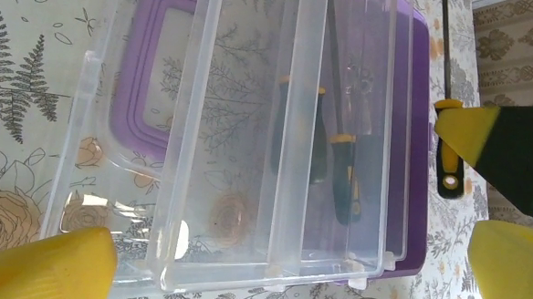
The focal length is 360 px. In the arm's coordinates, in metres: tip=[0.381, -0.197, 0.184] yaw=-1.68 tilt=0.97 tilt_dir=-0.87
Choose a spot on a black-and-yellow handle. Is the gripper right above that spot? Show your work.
Black-and-yellow handle: at (449, 163)
Going straight down, the gripper lands at: (93, 208)
Offset right in the image ≈ 0.160 m
Offset up in the image ≈ 0.024 m
Image right, in the arm's axes = (cos(yaw), sin(yaw)) = (cos(-1.68), sin(-1.68)) = (-0.109, -0.994)
Image up, in the arm's axes = (-sin(yaw), cos(yaw)) = (0.994, -0.109)
Move = offset right · image right + offset up · image up = 0.160 · (-0.109, -0.994) + 0.024 · (0.994, -0.109) = (0.006, -0.162) m
Goal = tip + move = (0.381, -0.197) + (0.006, -0.162) = (0.387, -0.359) m
Distance to move = √(0.006² + (-0.162)²) = 0.162 m
Lined up (within 0.02 m)? 0.162 ≥ 0.02, so no
